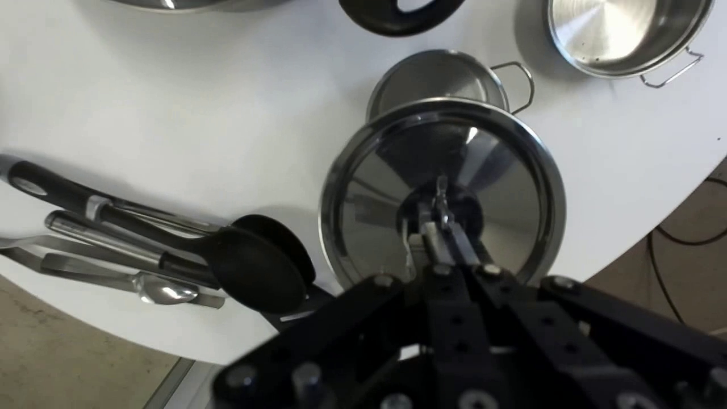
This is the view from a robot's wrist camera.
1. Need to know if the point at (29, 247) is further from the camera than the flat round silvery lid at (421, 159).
Yes.
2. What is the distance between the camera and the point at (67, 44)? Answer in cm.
37 centimeters.
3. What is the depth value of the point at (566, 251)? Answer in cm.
38 centimeters.
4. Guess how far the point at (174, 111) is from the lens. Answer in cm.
37 centimeters.
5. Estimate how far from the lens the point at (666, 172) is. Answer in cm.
34 centimeters.
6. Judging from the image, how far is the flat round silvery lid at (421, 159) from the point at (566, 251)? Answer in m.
0.25 meters.
